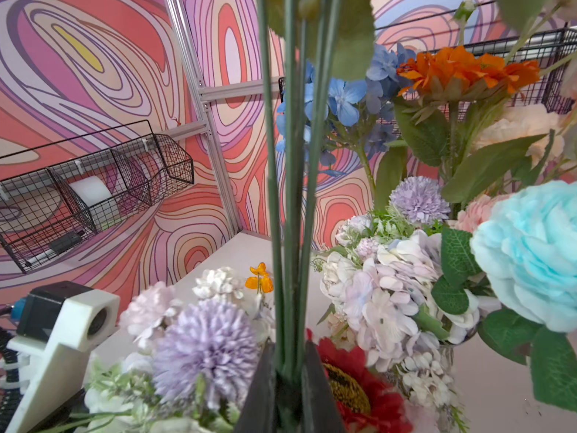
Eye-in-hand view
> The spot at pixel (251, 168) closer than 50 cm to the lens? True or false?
false
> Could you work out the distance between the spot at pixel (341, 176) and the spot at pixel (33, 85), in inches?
Between the spot at pixel (341, 176) and the spot at pixel (33, 85), the distance is 27.0 in.
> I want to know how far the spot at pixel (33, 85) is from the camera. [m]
The estimated depth of the spot at pixel (33, 85) from the camera is 0.497 m.
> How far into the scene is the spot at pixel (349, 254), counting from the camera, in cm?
Measured from the camera, the spot at pixel (349, 254) is 28.1 cm away.
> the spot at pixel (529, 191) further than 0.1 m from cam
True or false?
true
